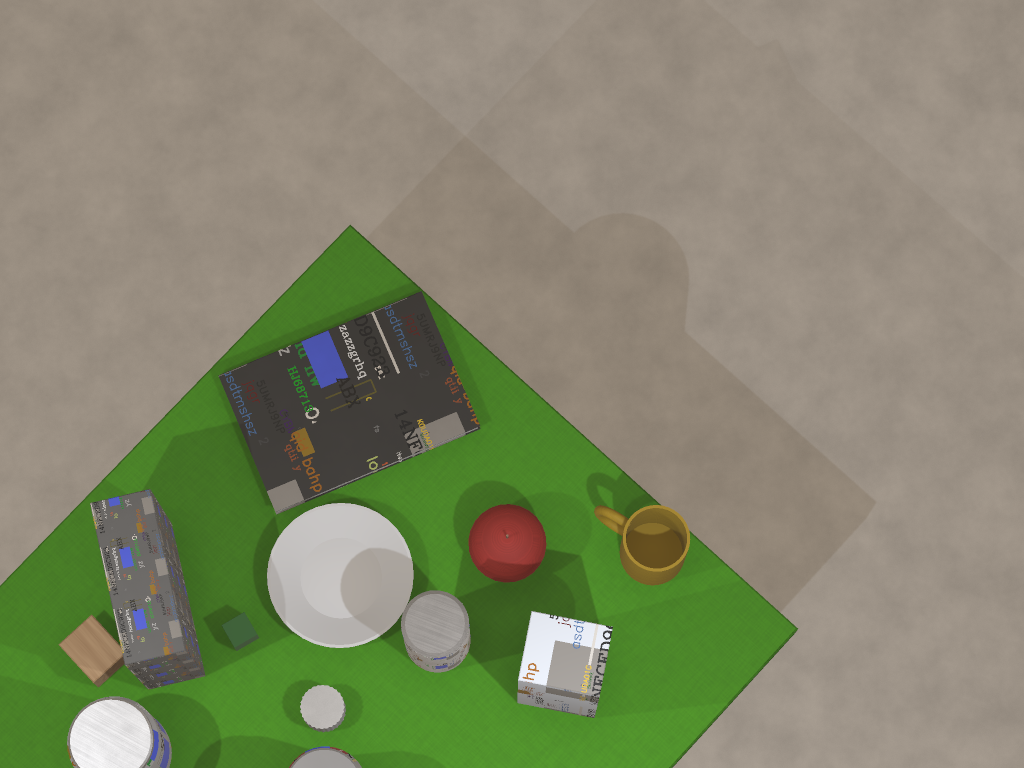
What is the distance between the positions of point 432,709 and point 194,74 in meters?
1.109

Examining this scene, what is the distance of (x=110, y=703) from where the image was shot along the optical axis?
116.84 inches

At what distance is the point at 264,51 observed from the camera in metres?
3.902

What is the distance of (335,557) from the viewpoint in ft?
10.297

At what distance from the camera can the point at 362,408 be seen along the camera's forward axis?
3160 millimetres

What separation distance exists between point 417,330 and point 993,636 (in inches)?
37.51

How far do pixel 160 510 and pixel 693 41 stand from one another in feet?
3.880

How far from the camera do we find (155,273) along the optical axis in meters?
3.840

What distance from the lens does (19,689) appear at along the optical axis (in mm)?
3114

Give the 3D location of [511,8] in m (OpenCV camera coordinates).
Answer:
(-0.001, -0.474, 3.915)

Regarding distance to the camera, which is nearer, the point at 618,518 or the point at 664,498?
the point at 618,518

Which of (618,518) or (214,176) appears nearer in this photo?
(618,518)

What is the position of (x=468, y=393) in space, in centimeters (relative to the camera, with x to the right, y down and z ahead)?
(-4.5, 1.0, 317.9)

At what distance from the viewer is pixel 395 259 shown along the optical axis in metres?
3.844

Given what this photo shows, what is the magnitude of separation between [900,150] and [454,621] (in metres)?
1.148

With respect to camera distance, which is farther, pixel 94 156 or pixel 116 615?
pixel 94 156

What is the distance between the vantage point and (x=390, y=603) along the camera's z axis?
3.119 m

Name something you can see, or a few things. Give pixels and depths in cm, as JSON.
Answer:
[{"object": "block", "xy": [94, 650], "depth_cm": 308.2}, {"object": "mug", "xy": [649, 542], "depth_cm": 314.2}]
